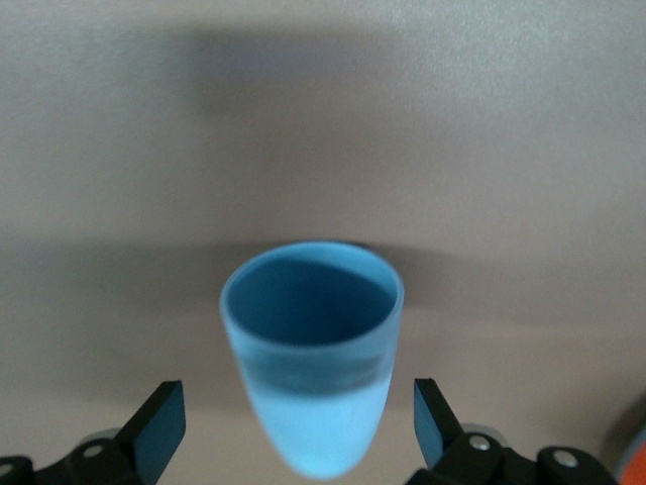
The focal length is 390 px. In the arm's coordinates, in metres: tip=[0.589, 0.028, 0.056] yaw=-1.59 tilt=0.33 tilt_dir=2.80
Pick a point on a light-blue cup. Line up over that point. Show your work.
Light-blue cup: pixel (310, 310)
Going straight down, the gripper lands at: (299, 386)
Error right in the image: about -0.003 m
Error up in the image: about 0.000 m
Image right, in the arm's axes = (cos(yaw), sin(yaw)) = (cos(-1.59), sin(-1.59)) = (-0.019, -1.000)
Image up, in the arm's axes = (-sin(yaw), cos(yaw)) = (1.000, -0.019)
Move = error right * image right + error up * image up = -0.003 * (-0.019, -1.000) + 0.000 * (1.000, -0.019) = (0.000, 0.003) m
New position = tip + move = (0.589, 0.028) + (0.000, 0.003) = (0.589, 0.031) m
Length of the move = sqrt(0.000^2 + 0.003^2) = 0.003 m
Already lined up (within 0.02 m)? 0.003 < 0.02, so yes
